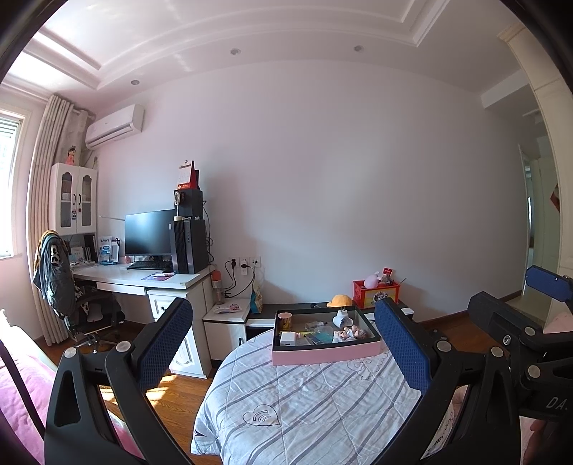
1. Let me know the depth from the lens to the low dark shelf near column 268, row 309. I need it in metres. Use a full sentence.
The scene depth at the low dark shelf near column 268, row 309 is 1.6 m.
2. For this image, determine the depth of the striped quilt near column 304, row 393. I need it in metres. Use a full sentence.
The z-distance from the camera to the striped quilt near column 304, row 393 is 0.4 m.
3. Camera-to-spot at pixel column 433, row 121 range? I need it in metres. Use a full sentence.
Seen from the camera, the spot at pixel column 433, row 121 lies at a depth of 1.6 m.
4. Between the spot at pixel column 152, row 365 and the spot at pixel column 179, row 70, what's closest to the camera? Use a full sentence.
In the depth comparison of the spot at pixel column 152, row 365 and the spot at pixel column 179, row 70, the closer one is the spot at pixel column 152, row 365.
